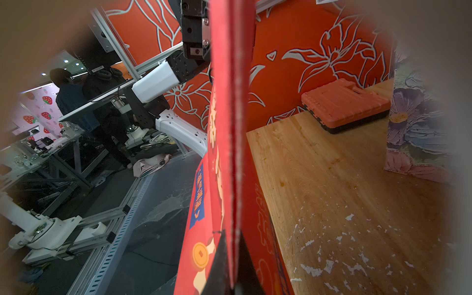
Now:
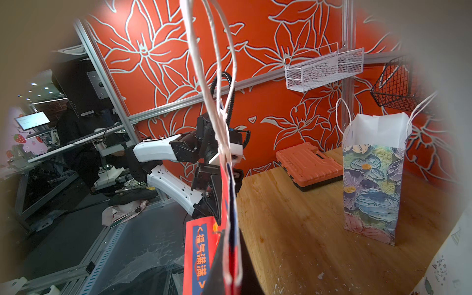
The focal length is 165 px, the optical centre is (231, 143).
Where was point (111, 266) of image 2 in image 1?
[143, 208]
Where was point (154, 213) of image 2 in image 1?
[176, 165]
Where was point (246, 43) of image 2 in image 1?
out of view
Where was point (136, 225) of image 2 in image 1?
[161, 176]
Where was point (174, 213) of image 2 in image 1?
[194, 164]
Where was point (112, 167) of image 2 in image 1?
[137, 128]
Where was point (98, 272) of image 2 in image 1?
[133, 213]
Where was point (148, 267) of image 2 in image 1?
[173, 209]
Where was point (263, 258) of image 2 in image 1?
[283, 200]
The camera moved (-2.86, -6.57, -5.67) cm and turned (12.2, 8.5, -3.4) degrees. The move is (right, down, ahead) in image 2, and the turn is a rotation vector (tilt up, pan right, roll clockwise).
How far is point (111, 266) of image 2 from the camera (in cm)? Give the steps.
Same point in image 1: (143, 208)
Lens distortion: small, but non-square pixels can throw off triangulation
Depth: about 59.7 cm
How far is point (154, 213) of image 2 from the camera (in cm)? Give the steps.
Same point in image 1: (176, 165)
Lens distortion: small, but non-square pixels can throw off triangulation
Depth: about 79.5 cm
